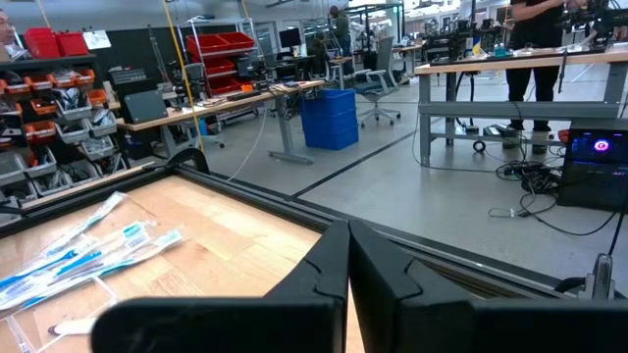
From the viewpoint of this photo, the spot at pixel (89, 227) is 0.52 m away.
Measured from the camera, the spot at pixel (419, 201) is 2.09 m away.
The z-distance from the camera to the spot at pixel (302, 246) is 0.40 m.
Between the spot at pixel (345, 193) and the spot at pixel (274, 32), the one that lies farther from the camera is the spot at pixel (274, 32).
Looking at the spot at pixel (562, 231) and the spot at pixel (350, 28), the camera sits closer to the spot at pixel (562, 231).
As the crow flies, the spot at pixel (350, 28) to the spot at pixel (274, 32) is 1.17 m.
